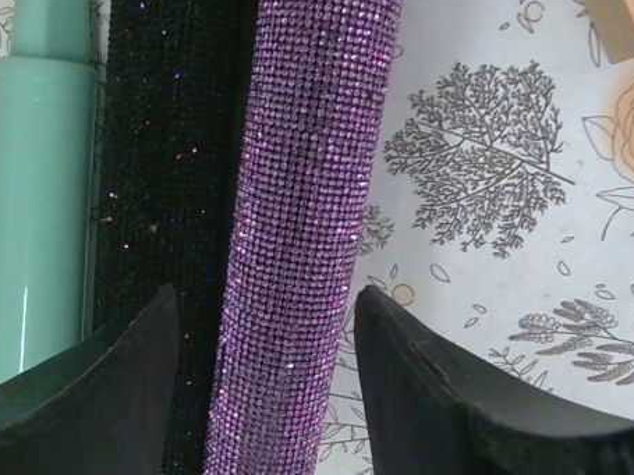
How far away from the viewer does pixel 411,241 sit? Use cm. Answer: 20.6cm from the camera.
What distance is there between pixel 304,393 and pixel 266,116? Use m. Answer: ~0.082m
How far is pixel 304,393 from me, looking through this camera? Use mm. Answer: I'd say 181mm.
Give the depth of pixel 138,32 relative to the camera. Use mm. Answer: 160mm or so.
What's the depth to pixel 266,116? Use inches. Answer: 6.6in, roughly.
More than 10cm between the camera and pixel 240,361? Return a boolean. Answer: true
